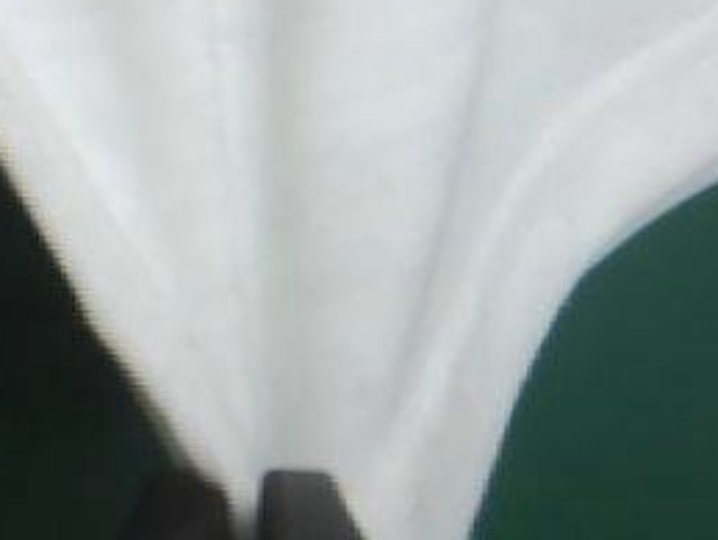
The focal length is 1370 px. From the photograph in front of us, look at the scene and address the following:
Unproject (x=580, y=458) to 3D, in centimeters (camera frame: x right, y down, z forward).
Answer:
(3.3, 2.8, 21.2)

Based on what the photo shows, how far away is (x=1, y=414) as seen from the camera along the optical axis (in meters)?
0.182

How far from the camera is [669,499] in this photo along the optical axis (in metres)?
0.220

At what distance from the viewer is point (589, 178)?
0.200 metres

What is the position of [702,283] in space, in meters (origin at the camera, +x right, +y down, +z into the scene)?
(0.051, 0.002, 0.213)

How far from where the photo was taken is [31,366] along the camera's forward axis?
18.1cm

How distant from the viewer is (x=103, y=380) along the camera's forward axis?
0.185 meters

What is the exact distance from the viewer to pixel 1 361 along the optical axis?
0.180m

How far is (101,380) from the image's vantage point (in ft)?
0.607

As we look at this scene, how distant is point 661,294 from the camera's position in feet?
0.690

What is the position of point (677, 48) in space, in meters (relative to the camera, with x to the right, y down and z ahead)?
(0.046, -0.033, 0.204)

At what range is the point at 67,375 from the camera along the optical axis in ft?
0.601
